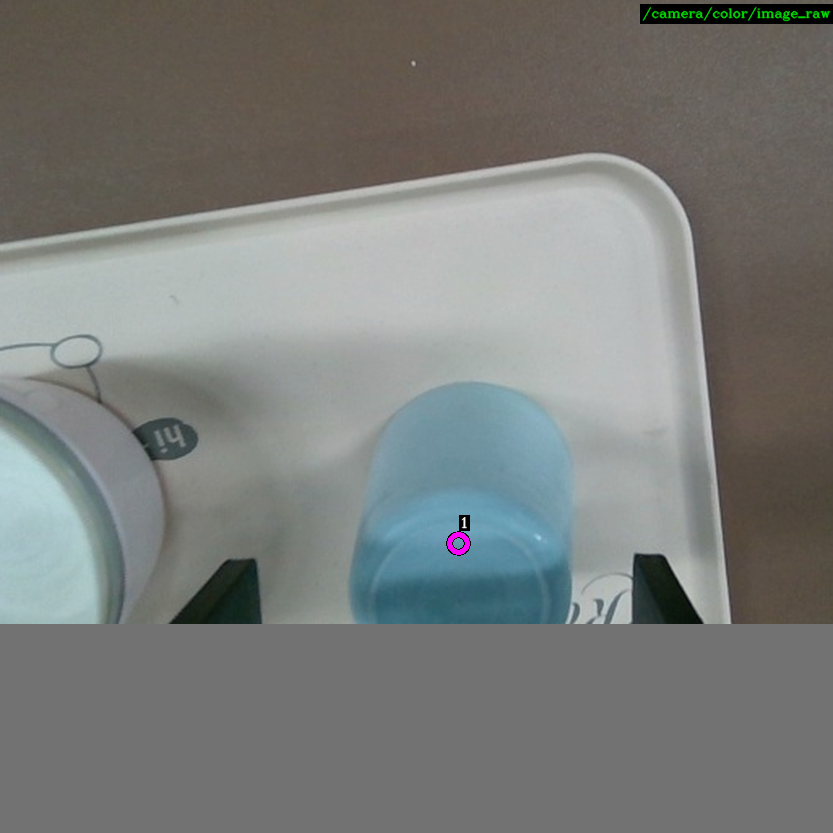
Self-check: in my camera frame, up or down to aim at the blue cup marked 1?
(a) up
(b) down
(a)
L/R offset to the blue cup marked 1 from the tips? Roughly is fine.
right 3 millimetres
